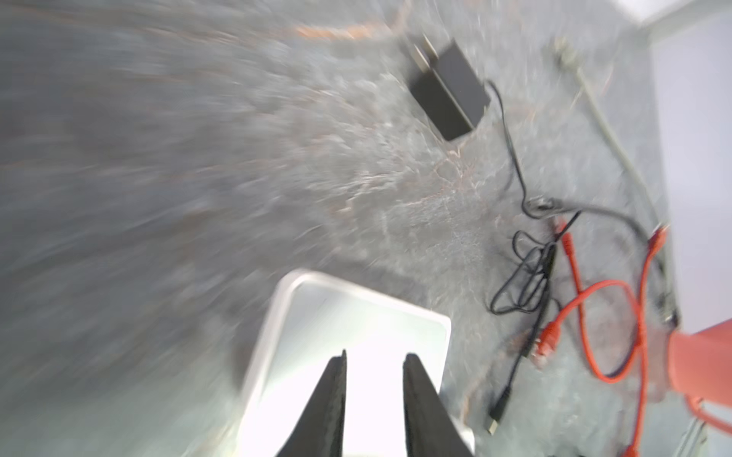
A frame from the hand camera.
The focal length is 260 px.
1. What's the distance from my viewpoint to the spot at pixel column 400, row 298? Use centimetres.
Measured from the camera, the spot at pixel column 400, row 298 is 16.9 centimetres away.
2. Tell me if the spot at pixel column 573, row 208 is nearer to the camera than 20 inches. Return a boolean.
True
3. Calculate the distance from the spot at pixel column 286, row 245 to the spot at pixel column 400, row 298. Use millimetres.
The spot at pixel column 286, row 245 and the spot at pixel column 400, row 298 sit about 80 millimetres from each other.
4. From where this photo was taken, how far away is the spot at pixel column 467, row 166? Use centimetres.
The depth of the spot at pixel column 467, row 166 is 21.0 centimetres.
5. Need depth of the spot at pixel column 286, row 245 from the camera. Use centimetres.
The spot at pixel column 286, row 245 is at a depth of 13.5 centimetres.
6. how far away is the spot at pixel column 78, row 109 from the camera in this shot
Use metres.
The spot at pixel column 78, row 109 has a depth from the camera of 0.100 metres.
